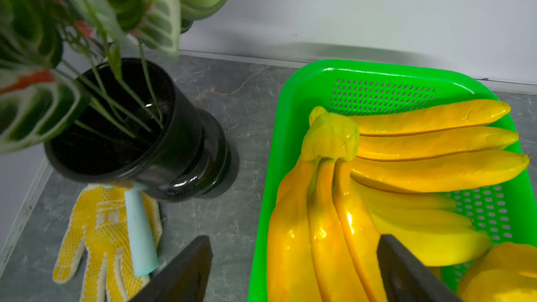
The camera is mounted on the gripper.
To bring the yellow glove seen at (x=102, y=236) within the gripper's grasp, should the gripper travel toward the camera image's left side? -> yes
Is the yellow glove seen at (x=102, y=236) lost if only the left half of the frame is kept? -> no
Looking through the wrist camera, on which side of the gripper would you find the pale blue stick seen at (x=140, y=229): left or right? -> left
